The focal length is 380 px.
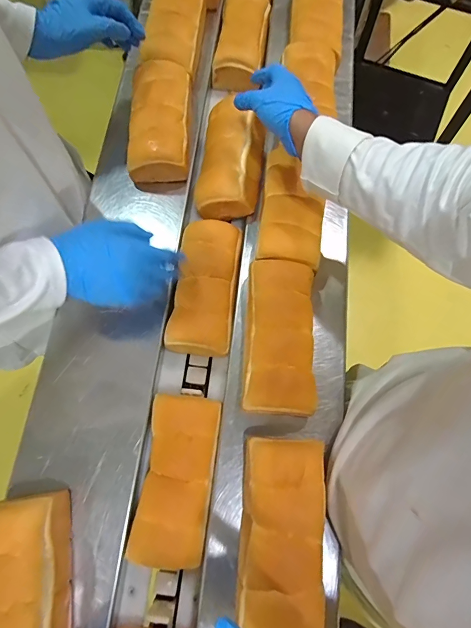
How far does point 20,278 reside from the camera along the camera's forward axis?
1.254 feet

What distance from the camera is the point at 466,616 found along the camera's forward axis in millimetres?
219

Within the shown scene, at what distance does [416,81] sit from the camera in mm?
1518

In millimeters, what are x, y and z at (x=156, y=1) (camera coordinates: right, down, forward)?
(-137, -541, 656)

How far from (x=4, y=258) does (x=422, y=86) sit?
1736mm

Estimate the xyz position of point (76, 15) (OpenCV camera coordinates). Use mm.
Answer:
(-207, -389, 493)

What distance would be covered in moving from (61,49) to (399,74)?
1484 millimetres

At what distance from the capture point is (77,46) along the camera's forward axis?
51.0cm

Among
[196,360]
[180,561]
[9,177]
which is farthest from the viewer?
[196,360]

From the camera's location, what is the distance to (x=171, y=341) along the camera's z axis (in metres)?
0.512

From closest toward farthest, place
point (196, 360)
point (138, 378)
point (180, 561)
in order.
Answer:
point (180, 561) → point (196, 360) → point (138, 378)

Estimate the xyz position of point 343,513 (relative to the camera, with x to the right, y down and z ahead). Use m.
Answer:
(0.113, 0.208, 0.396)

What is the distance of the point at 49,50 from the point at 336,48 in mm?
447

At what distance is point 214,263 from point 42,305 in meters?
0.229

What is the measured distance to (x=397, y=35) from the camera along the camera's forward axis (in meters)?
2.043

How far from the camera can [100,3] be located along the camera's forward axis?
1.698ft

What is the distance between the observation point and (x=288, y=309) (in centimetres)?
46.2

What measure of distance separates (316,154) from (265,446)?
332 millimetres

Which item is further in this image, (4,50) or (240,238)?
(240,238)

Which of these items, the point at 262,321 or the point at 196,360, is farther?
the point at 196,360

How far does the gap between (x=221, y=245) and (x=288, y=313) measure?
153 mm

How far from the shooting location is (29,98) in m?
0.404

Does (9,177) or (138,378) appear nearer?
(9,177)
